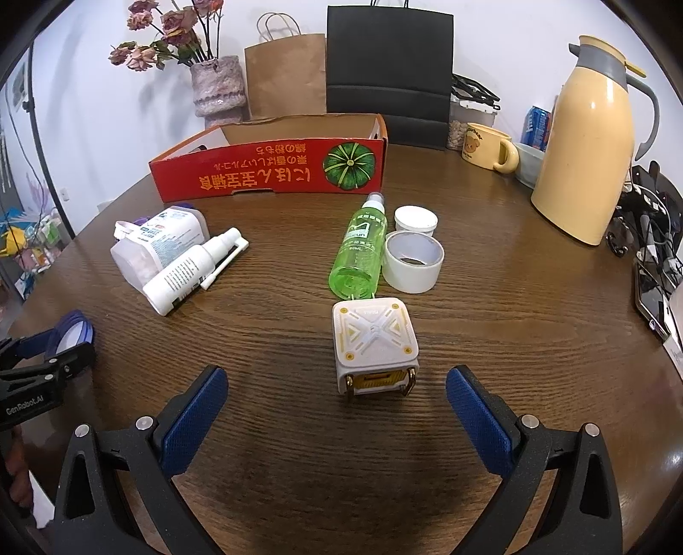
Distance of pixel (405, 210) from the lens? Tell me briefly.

Somewhere near 23.4 cm.

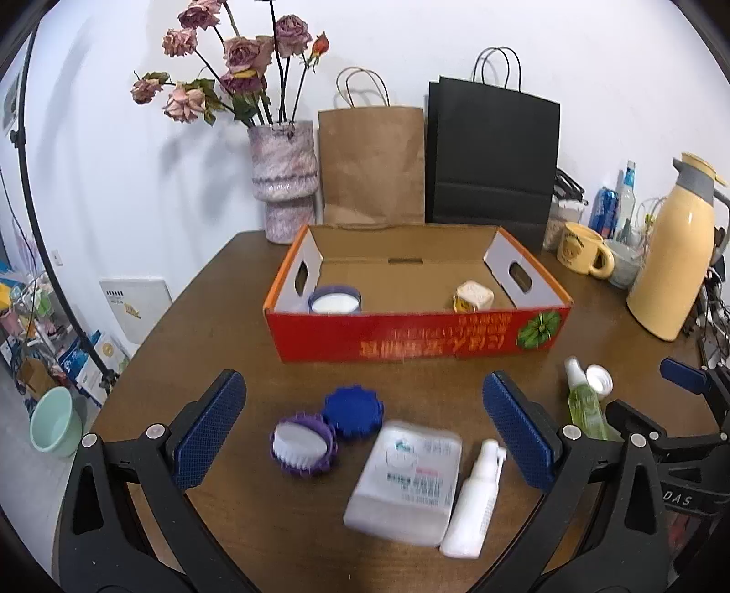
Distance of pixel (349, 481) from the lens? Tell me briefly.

Somewhere near 17.9 cm.

